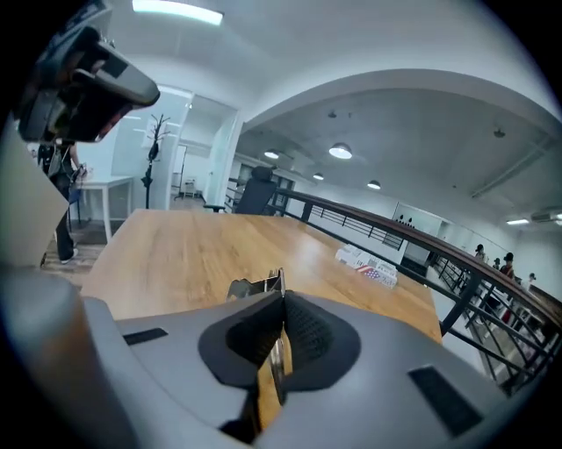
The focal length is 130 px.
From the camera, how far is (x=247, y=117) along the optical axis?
2.514 metres

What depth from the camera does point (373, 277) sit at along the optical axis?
428mm

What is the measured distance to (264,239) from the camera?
550mm

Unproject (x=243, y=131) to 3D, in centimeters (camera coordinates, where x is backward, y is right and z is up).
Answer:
(-306.5, -108.0, 256.3)

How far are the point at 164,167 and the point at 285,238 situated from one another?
3.077 meters

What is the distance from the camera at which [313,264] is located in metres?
0.446

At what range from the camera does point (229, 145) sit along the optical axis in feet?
8.586

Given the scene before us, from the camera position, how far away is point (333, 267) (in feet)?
1.509

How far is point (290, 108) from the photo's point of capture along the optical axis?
5.641 feet

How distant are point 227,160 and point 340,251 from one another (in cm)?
311.2

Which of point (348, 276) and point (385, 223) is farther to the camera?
point (385, 223)

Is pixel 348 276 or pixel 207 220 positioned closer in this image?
pixel 348 276

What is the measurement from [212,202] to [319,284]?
3666 mm

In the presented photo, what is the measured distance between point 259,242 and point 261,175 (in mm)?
1167

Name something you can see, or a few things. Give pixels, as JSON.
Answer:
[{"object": "small shiny metal clip", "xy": [256, 284]}]

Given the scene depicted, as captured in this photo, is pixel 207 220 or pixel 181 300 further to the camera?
pixel 207 220

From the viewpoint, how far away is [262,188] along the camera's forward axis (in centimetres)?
141.1

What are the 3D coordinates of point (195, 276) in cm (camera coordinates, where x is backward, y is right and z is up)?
(-25.0, -19.2, -10.9)
